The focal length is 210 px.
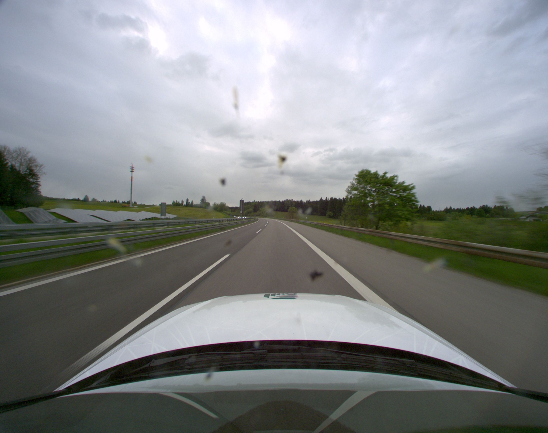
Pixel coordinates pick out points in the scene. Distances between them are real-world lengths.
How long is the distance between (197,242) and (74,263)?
265 inches

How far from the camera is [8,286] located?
4854mm

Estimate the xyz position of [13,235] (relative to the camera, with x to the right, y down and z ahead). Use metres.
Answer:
(-9.70, 0.73, 7.52)

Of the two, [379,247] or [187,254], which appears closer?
[187,254]

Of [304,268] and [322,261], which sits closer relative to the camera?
[304,268]

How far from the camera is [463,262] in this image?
5.93 metres

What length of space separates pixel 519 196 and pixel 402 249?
6.07 m

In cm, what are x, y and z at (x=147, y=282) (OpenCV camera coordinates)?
(-316, 162, 496)

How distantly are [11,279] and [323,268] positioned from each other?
25.7 feet

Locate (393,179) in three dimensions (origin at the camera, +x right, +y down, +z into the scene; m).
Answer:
(12.59, -3.80, 22.29)

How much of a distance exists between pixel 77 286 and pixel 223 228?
21.1 metres

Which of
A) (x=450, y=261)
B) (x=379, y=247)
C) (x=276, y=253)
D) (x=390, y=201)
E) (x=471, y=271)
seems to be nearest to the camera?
(x=471, y=271)

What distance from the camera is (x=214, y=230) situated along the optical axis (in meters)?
20.9

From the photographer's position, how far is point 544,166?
922 cm

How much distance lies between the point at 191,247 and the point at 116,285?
250 inches

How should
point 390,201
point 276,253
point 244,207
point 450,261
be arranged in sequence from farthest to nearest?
point 244,207
point 390,201
point 276,253
point 450,261

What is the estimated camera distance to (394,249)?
888 centimetres

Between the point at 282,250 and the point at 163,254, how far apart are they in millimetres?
5197

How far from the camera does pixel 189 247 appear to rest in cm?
1108

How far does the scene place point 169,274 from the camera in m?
5.62

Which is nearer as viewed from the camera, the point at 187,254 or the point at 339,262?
the point at 339,262

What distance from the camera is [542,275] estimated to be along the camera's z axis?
4.32 metres

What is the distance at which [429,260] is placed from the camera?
22.0ft
